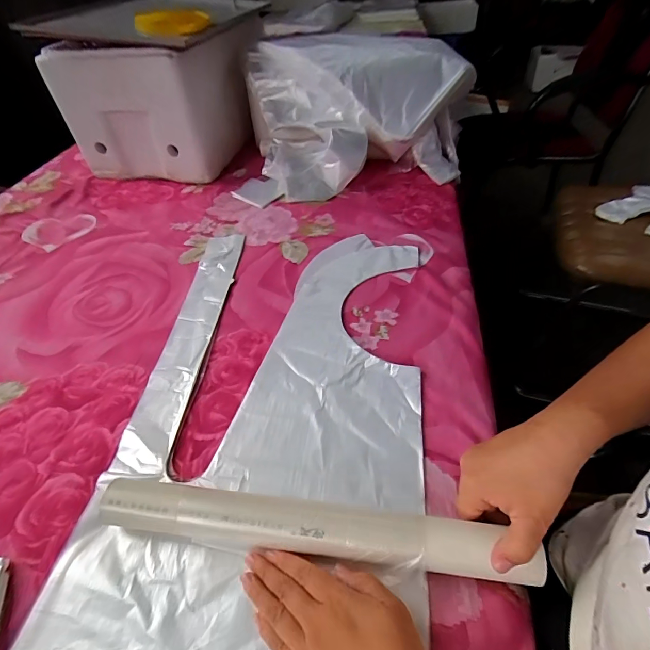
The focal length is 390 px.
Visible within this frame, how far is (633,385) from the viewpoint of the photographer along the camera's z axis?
315mm

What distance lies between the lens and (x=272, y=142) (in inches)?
31.01

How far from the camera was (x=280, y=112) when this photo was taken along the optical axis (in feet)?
2.55

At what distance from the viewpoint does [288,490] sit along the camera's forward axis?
371 millimetres

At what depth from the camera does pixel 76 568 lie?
33.0 centimetres

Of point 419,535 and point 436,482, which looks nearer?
point 419,535

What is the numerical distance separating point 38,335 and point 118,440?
9.03 inches

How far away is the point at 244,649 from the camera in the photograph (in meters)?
0.29

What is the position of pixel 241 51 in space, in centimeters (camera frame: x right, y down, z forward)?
(-16.1, -53.0, 75.9)

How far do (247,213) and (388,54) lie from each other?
424 millimetres

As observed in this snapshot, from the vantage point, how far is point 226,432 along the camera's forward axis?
410 millimetres

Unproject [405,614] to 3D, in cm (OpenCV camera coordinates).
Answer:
(5.6, 20.3, 27.4)

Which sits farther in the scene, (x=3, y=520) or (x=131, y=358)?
(x=131, y=358)

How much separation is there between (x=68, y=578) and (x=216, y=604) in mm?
129

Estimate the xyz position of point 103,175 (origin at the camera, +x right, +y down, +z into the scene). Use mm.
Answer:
(-457, -309, 809)

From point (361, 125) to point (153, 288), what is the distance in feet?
1.60

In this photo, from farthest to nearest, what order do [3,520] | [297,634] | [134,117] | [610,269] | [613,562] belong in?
1. [610,269]
2. [134,117]
3. [3,520]
4. [297,634]
5. [613,562]

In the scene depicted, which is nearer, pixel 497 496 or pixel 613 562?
pixel 613 562

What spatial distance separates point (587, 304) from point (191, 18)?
132.9 centimetres

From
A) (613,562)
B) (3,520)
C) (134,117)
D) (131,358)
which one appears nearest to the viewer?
(613,562)

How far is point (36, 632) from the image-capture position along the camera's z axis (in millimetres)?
299

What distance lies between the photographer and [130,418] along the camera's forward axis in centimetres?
43.0
